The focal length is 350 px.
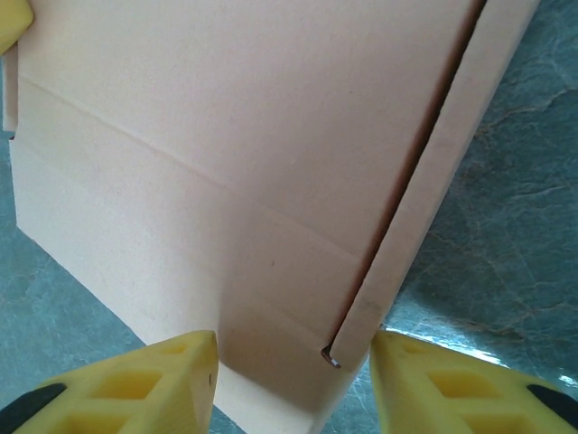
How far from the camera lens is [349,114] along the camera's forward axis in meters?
0.080

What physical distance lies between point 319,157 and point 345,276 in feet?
0.095

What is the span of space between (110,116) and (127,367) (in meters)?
0.093

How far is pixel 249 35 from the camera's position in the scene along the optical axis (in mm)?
92

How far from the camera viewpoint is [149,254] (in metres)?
0.127

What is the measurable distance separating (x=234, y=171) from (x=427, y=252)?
0.197 ft

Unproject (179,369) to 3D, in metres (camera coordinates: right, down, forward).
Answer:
(-0.022, 0.031, 0.069)

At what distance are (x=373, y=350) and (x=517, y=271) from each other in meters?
0.043

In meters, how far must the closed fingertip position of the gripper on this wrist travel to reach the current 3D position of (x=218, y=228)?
0.040

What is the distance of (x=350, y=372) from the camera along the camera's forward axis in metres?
0.088

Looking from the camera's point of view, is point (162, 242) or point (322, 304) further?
point (162, 242)

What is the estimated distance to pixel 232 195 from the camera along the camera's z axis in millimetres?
101

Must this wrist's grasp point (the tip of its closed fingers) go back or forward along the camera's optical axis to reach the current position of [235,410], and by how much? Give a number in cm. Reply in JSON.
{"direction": "forward", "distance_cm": 1.7}

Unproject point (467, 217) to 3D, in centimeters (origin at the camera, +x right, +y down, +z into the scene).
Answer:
(4.7, 0.1, 9.5)

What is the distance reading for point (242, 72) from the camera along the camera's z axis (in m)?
0.094

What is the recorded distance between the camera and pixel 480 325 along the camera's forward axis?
98 millimetres

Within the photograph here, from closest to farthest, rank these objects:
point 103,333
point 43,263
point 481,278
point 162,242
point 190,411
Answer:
point 190,411, point 481,278, point 162,242, point 103,333, point 43,263

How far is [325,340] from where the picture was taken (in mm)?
89

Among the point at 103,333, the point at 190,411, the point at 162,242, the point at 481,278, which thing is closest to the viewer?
the point at 190,411

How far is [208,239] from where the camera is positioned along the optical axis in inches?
4.25

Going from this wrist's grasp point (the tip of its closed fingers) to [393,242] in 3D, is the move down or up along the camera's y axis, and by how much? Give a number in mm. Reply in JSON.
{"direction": "up", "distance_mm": 29}

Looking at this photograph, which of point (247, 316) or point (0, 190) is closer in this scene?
point (247, 316)

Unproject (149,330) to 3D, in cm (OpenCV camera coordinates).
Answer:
(-5.6, 4.6, 13.7)

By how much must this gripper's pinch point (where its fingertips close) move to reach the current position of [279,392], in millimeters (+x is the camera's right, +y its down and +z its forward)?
(-4, 15, 6)

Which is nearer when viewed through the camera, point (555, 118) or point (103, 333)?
point (555, 118)

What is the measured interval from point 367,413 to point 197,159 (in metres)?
0.103

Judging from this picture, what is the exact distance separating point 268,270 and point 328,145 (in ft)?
0.122
